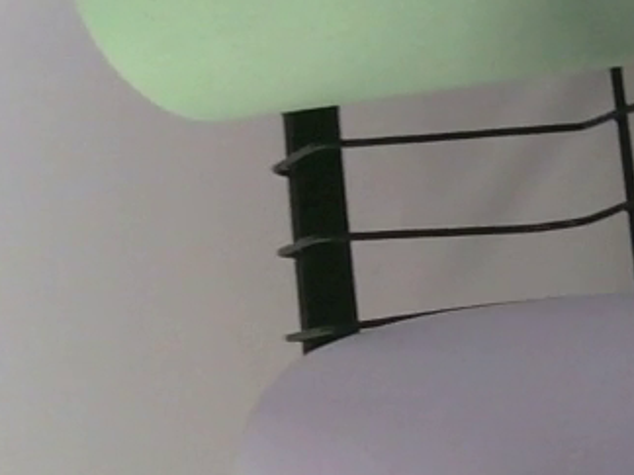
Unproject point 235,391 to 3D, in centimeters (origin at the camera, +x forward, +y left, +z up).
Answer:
(32.3, 2.9, -5.8)

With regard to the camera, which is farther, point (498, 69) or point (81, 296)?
point (81, 296)

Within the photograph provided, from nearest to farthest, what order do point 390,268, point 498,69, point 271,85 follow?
point 498,69, point 271,85, point 390,268

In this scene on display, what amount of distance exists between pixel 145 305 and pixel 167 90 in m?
0.15

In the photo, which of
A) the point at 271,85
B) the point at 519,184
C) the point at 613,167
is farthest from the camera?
the point at 613,167

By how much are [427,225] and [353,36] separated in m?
0.23

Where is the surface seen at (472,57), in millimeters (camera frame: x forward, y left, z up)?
(137, -26, 29)

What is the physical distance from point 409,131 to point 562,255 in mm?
97

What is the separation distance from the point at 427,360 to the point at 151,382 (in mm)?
204

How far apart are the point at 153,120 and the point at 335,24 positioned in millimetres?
190

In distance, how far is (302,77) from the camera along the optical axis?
0.519ft

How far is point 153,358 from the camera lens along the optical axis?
1.022ft

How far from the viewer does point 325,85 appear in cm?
15.8

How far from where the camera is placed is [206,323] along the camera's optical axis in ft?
1.05

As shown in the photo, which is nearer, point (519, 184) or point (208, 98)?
point (208, 98)

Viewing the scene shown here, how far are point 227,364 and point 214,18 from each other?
0.19m

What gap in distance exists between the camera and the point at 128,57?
0.17 metres

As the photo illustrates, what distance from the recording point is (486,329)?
0.12m

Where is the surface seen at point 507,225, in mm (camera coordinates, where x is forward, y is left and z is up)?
(384, -88, 5)

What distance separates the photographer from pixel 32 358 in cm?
29.4

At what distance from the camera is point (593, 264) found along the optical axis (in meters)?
0.40

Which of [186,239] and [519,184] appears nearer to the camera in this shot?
[186,239]

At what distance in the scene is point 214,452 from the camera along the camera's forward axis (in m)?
0.32
